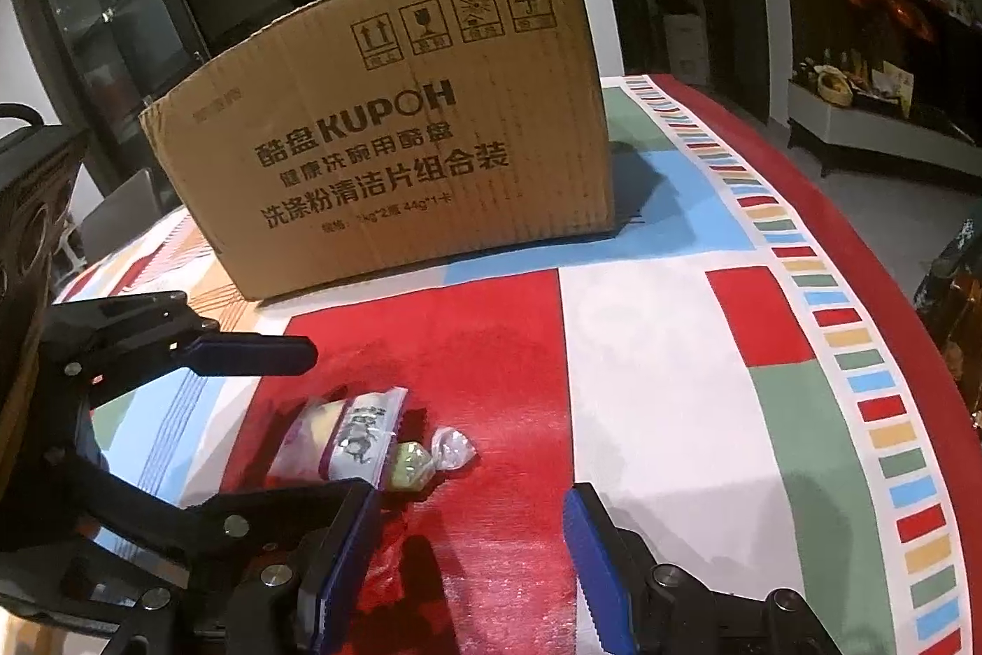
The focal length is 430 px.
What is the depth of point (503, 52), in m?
0.138
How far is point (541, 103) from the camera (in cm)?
15.4
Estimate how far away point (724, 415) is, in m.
0.132
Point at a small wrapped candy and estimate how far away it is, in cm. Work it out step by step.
Pixel: (455, 447)
Endpoints: (387, 480), (465, 436)
Size in pixels = √((465 − 387)² + (480 − 436)²) = 90 px
Actual size ≈ 3.1 cm
Distance = focal length × actual size / size in pixels = 430 × 3.1 / 90 = 14.8 cm
